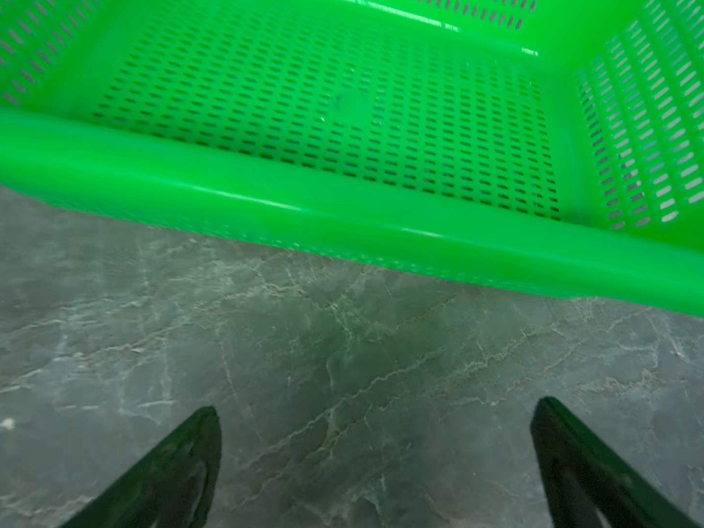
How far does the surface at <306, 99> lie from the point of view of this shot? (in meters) 0.203 meters
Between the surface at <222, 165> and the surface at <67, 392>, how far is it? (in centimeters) 12.0 centimeters
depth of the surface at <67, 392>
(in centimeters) 14.1 centimeters
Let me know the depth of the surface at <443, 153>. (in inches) 7.8 inches
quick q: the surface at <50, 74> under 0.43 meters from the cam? Yes
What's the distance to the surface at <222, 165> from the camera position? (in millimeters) 87 millimeters
